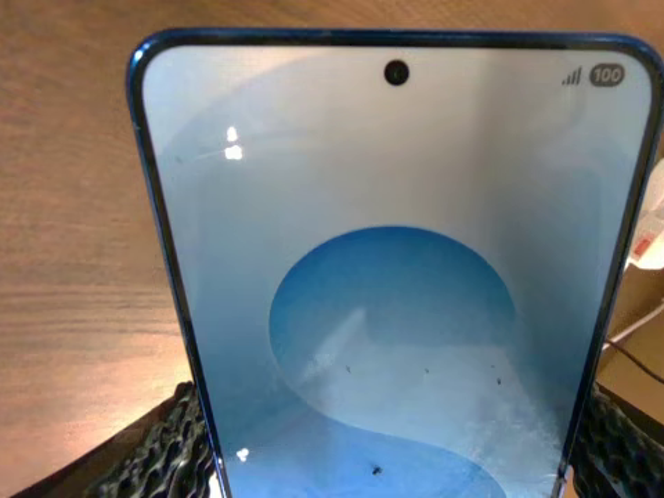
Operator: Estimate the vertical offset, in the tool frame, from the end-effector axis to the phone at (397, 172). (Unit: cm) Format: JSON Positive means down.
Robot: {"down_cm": -5.3}
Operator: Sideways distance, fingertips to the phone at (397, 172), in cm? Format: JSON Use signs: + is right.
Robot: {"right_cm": 0.1}
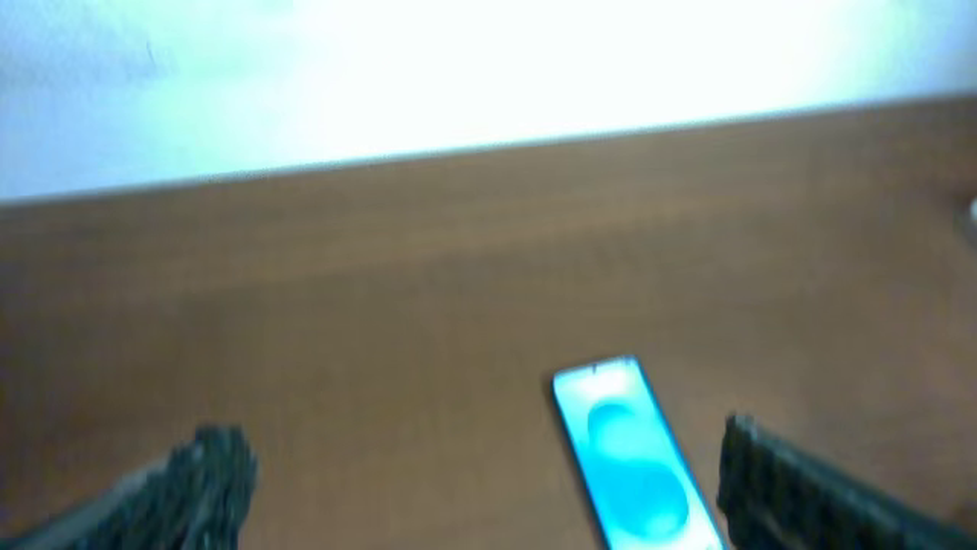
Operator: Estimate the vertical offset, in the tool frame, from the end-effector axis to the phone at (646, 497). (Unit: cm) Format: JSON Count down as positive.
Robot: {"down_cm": 21.3}
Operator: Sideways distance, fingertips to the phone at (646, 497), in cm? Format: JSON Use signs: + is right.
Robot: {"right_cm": 10.8}
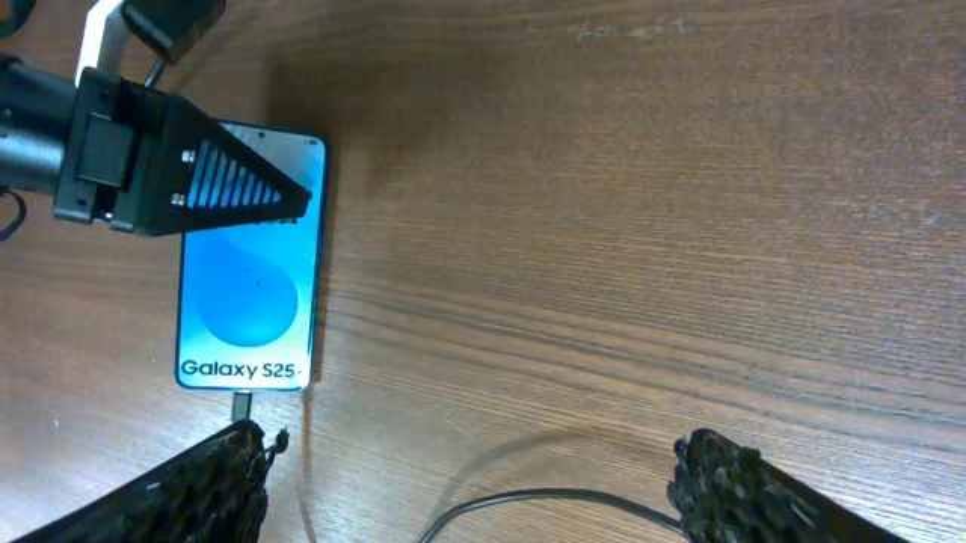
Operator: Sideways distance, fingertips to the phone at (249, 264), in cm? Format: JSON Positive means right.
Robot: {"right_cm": -14.2}
